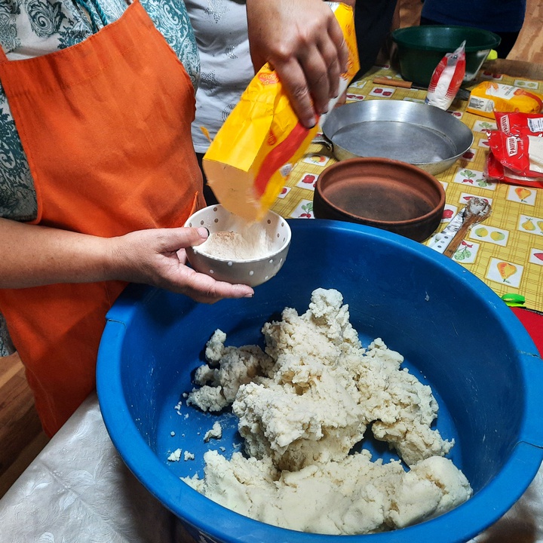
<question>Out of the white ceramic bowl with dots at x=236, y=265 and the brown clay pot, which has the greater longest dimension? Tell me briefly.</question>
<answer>It's the brown clay pot.</answer>
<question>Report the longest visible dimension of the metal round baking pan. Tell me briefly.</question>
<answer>It comes to about 1.1 ft.</answer>
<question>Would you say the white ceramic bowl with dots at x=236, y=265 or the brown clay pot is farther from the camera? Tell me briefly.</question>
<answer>I think the brown clay pot.</answer>
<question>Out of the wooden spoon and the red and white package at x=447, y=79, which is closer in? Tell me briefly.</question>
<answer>The closer one is the wooden spoon.</answer>
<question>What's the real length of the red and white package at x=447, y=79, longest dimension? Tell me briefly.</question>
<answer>About 0.5 ft, I think.</answer>
